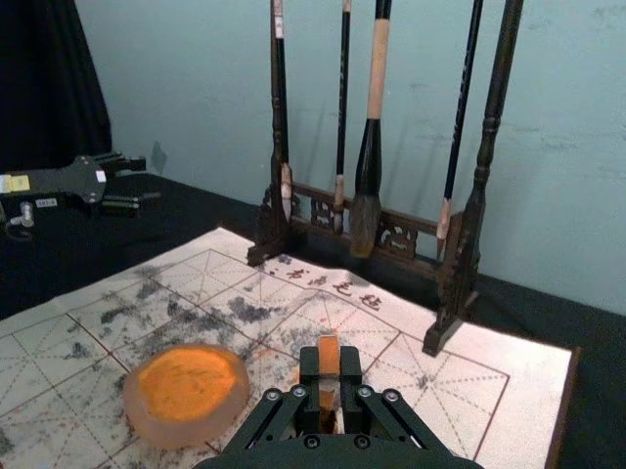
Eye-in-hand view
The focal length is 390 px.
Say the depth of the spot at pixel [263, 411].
~12 cm.

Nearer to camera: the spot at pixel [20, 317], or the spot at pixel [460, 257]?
The spot at pixel [460, 257].

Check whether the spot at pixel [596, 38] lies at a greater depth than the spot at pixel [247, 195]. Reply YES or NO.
NO.

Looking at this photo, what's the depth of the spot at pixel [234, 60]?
~62 cm.

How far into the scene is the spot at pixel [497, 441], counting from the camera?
~27 cm.

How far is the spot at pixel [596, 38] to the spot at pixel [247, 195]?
~53 cm.

